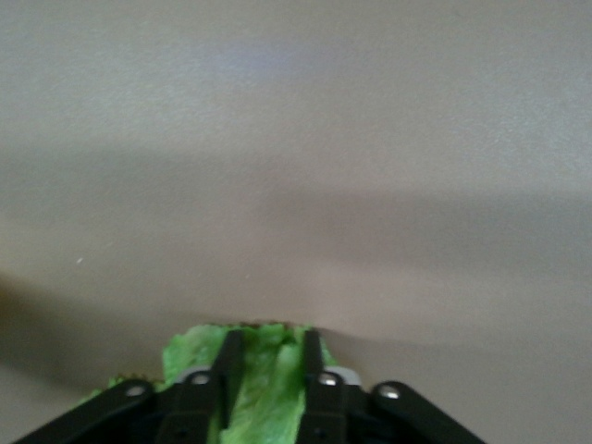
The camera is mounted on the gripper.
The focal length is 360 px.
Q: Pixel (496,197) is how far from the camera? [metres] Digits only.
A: 0.142
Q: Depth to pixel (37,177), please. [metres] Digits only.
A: 0.156
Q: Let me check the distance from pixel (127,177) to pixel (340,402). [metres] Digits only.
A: 0.122
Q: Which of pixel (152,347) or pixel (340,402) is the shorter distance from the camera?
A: pixel (340,402)
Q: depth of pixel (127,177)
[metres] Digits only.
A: 0.152
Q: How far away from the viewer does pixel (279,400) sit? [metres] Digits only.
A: 0.139
